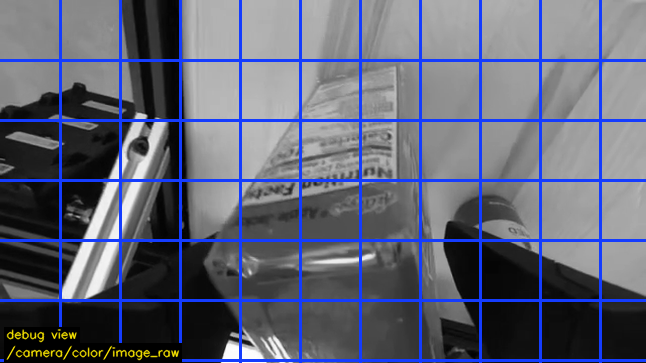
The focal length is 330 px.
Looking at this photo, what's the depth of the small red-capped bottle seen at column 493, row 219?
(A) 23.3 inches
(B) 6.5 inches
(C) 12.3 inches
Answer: (B)
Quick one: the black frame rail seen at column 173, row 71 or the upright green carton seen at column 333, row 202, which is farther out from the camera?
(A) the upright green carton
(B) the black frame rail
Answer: (B)
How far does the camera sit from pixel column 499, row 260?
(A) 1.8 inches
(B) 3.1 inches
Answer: (B)
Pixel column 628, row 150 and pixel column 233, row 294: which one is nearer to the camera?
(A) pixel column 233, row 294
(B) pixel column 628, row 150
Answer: (A)
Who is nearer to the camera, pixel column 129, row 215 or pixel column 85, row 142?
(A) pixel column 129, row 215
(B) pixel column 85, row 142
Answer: (A)
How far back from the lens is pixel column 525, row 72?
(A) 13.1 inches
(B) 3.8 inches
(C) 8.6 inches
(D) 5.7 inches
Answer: (D)
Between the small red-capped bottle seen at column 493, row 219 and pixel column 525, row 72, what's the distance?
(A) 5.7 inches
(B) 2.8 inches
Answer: (B)
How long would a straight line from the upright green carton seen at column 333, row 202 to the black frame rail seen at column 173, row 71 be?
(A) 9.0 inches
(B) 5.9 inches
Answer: (B)
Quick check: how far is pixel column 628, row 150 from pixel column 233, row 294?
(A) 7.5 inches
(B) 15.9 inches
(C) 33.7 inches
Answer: (A)
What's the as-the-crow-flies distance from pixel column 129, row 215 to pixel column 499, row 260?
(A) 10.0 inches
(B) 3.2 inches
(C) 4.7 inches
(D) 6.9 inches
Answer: (D)
